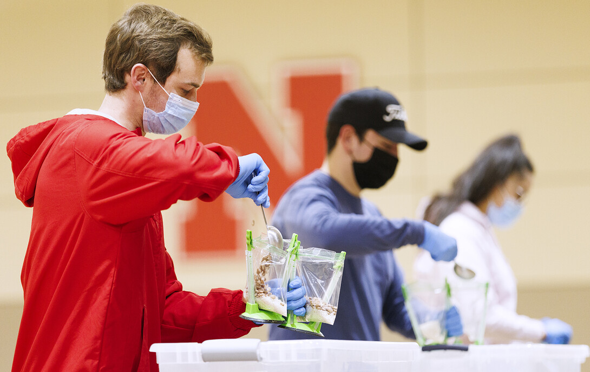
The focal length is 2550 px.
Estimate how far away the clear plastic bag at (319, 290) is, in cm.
446.0
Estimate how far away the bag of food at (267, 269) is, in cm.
441.7
